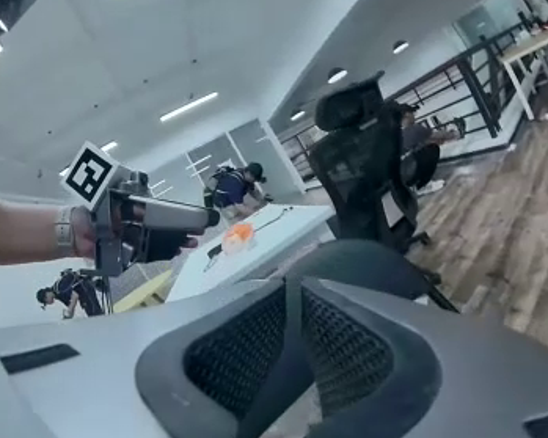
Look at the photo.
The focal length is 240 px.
<question>Depth check: is the dark seat at <365, 264> in front of the spot at pixel <470, 247> from the camera's point of view?</question>
<answer>Yes.</answer>
<question>Depth check: is the spot at pixel <123, 129> in front of the spot at pixel <115, 2> from the camera's point of view?</question>
<answer>No.</answer>
<question>Depth check: is the spot at pixel <280, 159> in front of the spot at pixel <350, 129> from the camera's point of view?</question>
<answer>No.</answer>
<question>Estimate the camera's range to the spot at pixel <170, 186>.</question>
<answer>483 cm.</answer>
<question>Give me the depth of the spot at pixel <153, 110>.</question>
<answer>445 cm.</answer>
<question>The spot at pixel <123, 129> from the dark seat at <365, 264>, distance?</question>
<answer>556 cm.</answer>
<question>how far away is the spot at pixel <153, 110> from the spot at pixel <115, 2></question>
<answer>284 cm.</answer>
